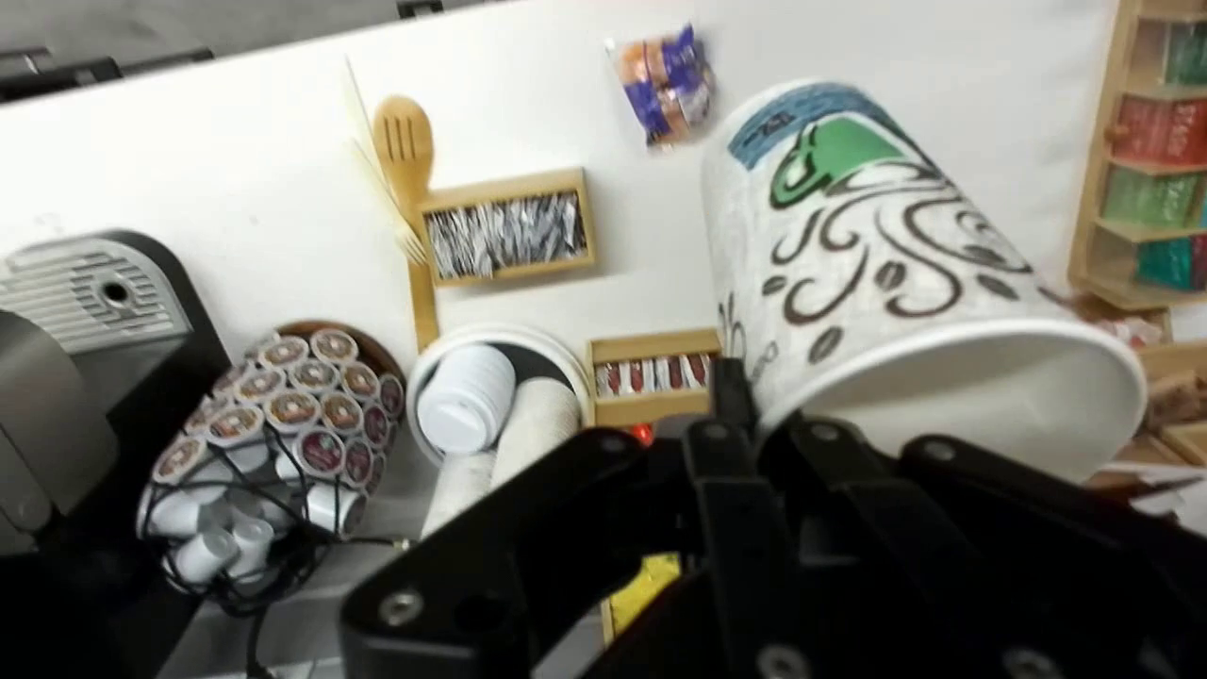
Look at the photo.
Question: Assess: is the small packet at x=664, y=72 narrow enough for a finger spread of 6 cm?
(A) No (B) Yes
Answer: A

Question: Looking at the picture, is the paper cup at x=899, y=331 down or up from the small packet? Just say which.
(A) down (B) up
Answer: A

Question: Is the small packet closer to the camera than the paper cup? Select closer if so, farther if not.
(A) closer (B) farther
Answer: B

